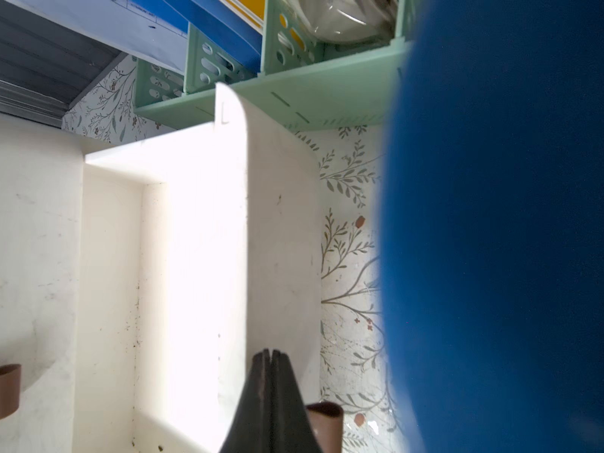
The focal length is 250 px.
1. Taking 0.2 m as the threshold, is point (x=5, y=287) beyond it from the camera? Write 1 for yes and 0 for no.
0
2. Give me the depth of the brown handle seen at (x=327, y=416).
The camera sees the brown handle seen at (x=327, y=416) at a depth of 10.8 cm.
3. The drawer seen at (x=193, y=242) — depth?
The distance between the lens and the drawer seen at (x=193, y=242) is 18.0 cm.
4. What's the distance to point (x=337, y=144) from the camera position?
From the lens, point (x=337, y=144) is about 23.1 cm away.
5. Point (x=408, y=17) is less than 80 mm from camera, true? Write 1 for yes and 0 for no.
0
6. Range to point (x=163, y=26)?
In camera coordinates, point (x=163, y=26) has a depth of 22.3 cm.
